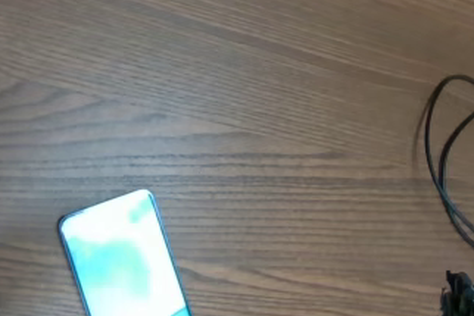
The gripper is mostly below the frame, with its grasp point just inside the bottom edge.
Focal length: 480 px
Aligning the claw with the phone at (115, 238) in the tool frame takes 8.0 cm left and 16.3 cm down.
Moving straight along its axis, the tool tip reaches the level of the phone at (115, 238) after 22.8 cm.
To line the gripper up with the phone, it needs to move 8.0 cm left.
